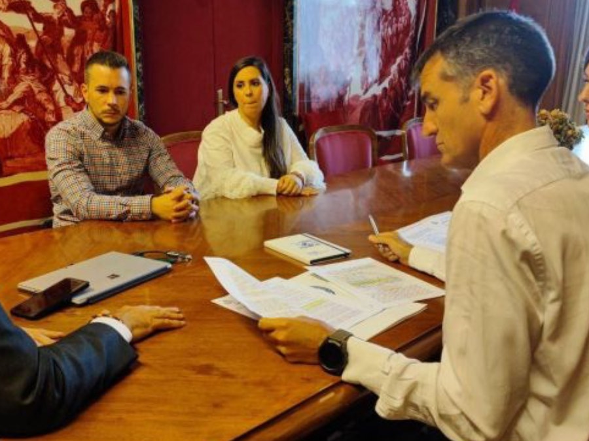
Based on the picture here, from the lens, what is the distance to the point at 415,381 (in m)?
0.91

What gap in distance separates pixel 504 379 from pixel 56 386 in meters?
0.65

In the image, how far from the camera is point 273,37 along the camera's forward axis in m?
4.04

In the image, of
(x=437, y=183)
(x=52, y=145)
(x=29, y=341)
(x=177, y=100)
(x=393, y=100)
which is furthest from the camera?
(x=393, y=100)

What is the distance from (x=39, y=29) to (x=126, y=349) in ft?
7.80

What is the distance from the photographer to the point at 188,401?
2.84 ft

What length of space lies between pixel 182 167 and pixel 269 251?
1.32 metres

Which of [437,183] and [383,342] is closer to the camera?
[383,342]

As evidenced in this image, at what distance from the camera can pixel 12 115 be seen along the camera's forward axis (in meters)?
2.75

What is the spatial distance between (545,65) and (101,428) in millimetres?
918

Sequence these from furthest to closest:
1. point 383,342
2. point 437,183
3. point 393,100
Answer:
point 393,100 → point 437,183 → point 383,342

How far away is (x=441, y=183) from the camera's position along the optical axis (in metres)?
2.50

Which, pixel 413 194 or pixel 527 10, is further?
pixel 527 10

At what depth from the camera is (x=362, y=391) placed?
0.96 meters

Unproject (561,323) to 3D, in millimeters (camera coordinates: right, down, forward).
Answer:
(410, 159, 848)

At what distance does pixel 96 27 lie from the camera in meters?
2.96

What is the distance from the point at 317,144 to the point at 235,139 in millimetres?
490

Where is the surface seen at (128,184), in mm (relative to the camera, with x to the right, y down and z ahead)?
(-707, -153, 2311)

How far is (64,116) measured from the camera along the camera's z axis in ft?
9.63

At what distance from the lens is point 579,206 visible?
855mm

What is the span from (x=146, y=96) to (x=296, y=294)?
2.61 m

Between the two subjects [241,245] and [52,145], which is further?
[52,145]

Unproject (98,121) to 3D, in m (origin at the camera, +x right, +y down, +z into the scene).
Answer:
(-0.80, -0.40, 2.21)
